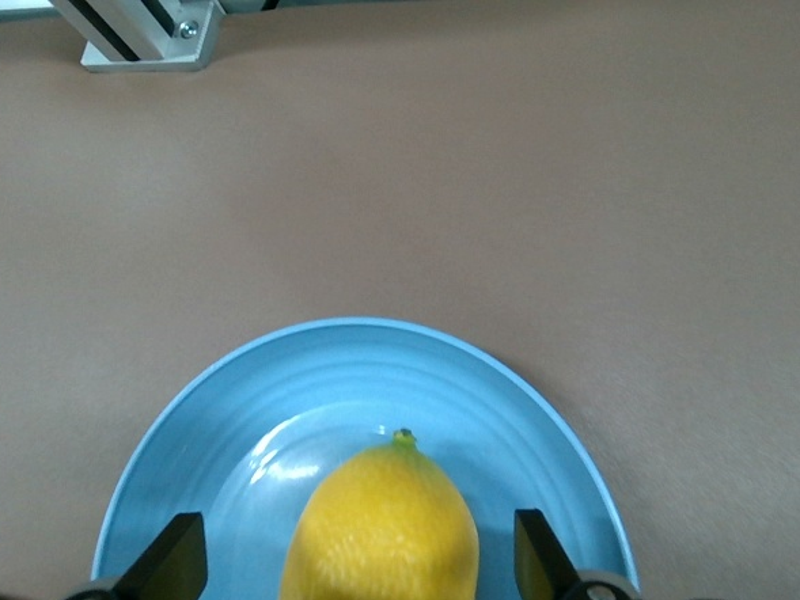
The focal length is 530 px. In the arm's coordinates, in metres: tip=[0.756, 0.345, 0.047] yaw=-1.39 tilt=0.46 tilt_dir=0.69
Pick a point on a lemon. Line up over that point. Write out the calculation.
Lemon: at (378, 549)
Going straight down, the gripper lands at: (361, 519)
Error right in the picture ≈ 0.009 m
Error up in the picture ≈ -0.008 m
Picture right, in the arm's axes = (cos(yaw), sin(yaw)) = (cos(-1.39), sin(-1.39)) = (0.180, -0.984)
Picture up, in the arm's axes = (-sin(yaw), cos(yaw)) = (0.984, 0.180)
Move = error right · picture right + error up · picture up = 0.009 · (0.180, -0.984) + (-0.008) · (0.984, 0.180) = (-0.006, -0.010) m
Target = tip + move = (0.756, 0.345) + (-0.006, -0.010) = (0.750, 0.335) m
Distance to move = √((-0.006)² + (-0.010)²) = 0.012 m
Lined up before the move (within 0.02 m)? 0.012 < 0.02, so yes
